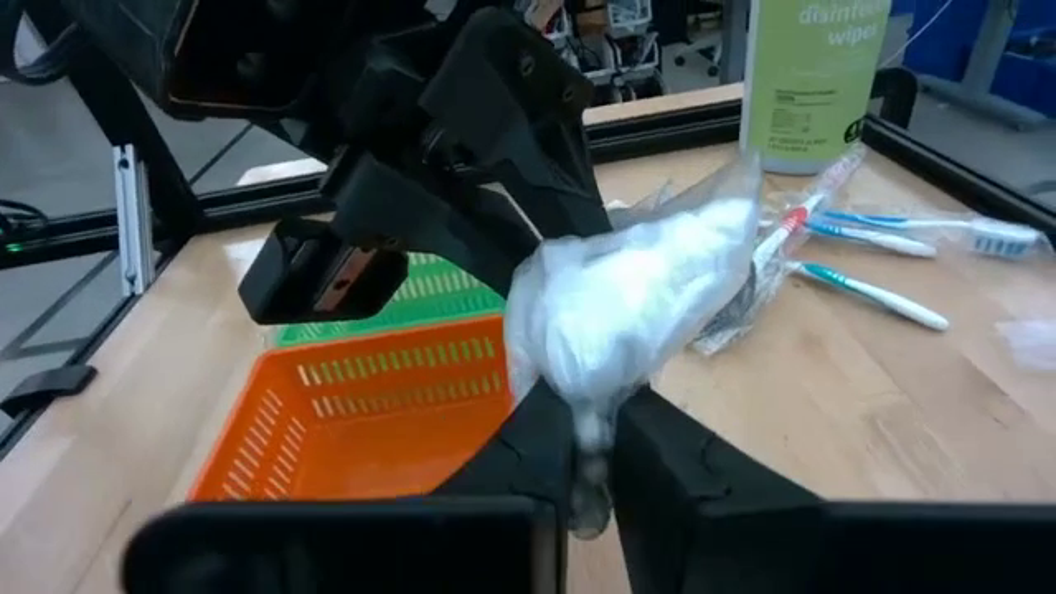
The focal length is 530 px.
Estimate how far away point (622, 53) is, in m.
2.102
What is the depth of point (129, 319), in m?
0.469
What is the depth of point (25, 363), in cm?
189.4
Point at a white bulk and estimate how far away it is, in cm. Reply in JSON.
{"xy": [642, 306], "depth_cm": 10.5}
